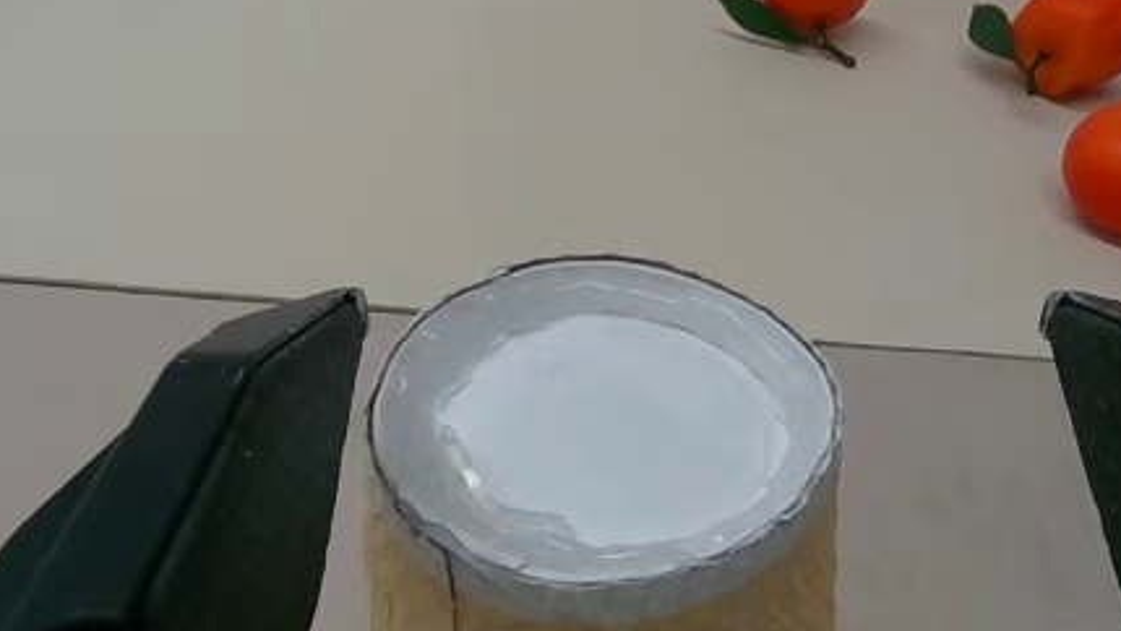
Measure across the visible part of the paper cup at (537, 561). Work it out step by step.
Actual span ≈ 5.0 cm
Edge pixels: (369, 556), (835, 571)
Apparent span = √((835 - 369)² + (571 - 556)²) = 466 px
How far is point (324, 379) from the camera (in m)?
0.096
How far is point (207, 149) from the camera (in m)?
0.319
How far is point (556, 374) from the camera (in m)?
0.114
